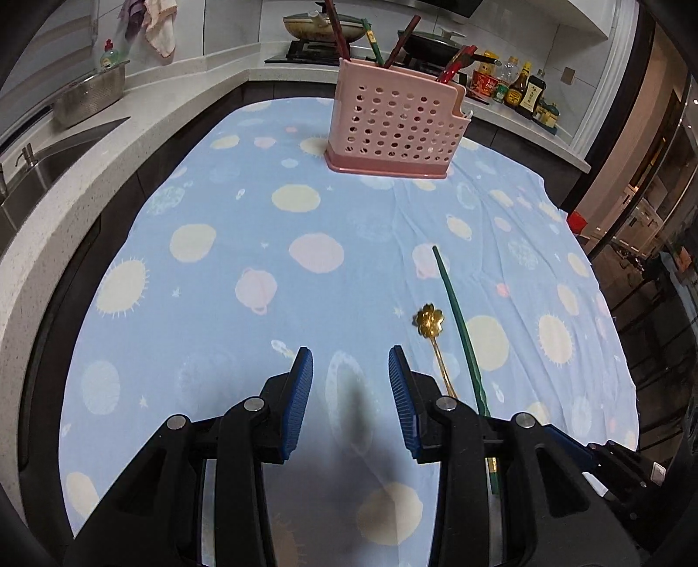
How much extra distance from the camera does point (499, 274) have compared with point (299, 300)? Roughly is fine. 59 mm
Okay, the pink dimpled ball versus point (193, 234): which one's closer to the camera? I don't see any pink dimpled ball in this image.
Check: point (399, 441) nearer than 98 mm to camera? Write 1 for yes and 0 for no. 0
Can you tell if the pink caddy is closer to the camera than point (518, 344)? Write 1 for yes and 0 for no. 0
